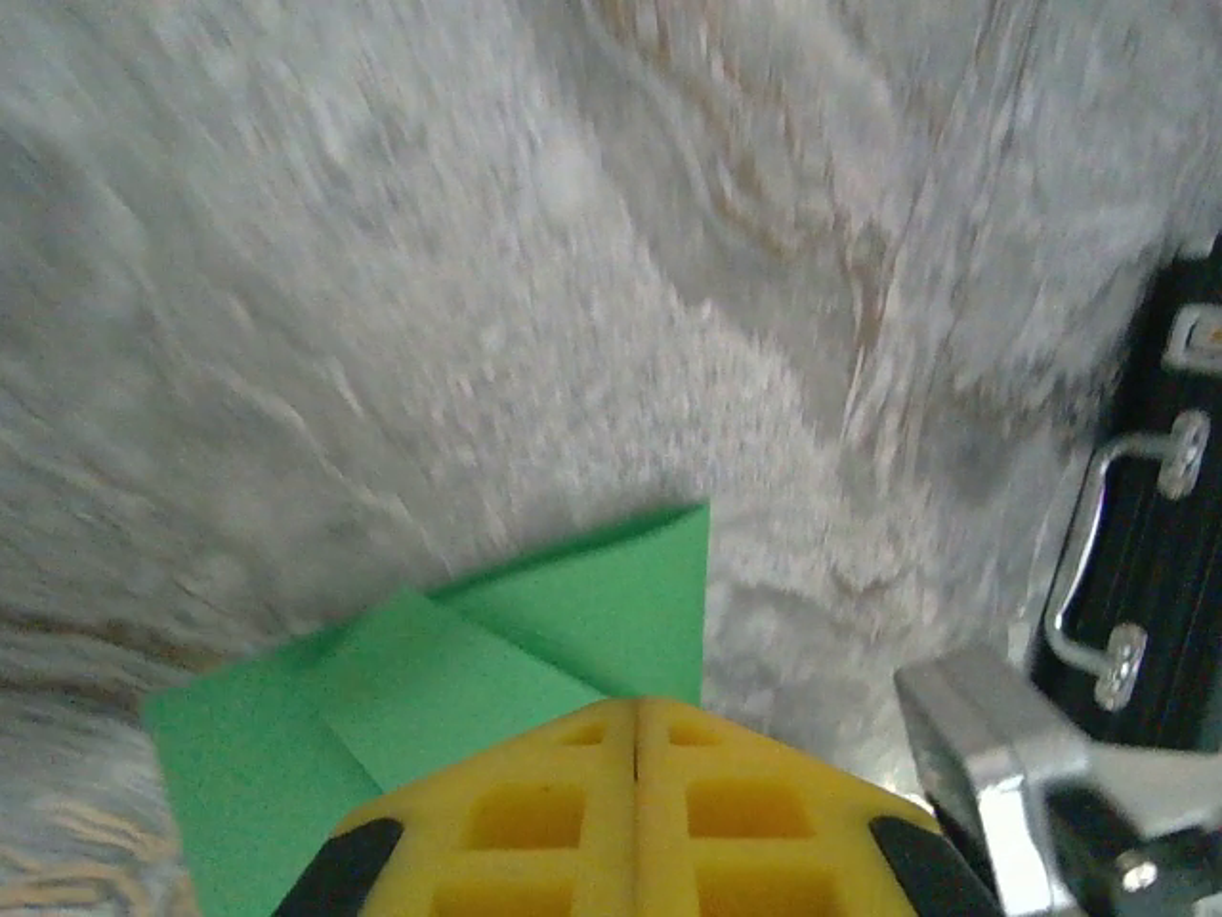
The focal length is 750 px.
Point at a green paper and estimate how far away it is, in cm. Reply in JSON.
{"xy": [277, 744], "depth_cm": 10.0}
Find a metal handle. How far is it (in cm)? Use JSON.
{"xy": [1177, 449], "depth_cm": 31.4}
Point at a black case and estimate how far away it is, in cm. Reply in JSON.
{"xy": [1152, 577], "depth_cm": 31.8}
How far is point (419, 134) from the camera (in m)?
0.096
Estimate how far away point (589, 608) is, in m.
0.134
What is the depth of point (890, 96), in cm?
16.6
